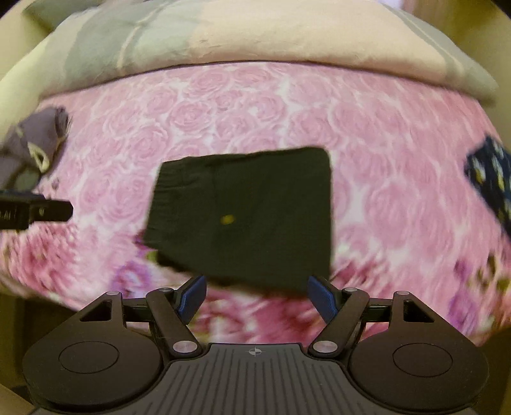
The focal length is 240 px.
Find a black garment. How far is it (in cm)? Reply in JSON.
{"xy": [249, 220], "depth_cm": 34.3}
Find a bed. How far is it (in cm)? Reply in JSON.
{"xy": [383, 179], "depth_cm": 43.8}
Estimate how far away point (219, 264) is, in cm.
31.9
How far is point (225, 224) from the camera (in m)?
0.340
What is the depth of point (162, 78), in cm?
62.5
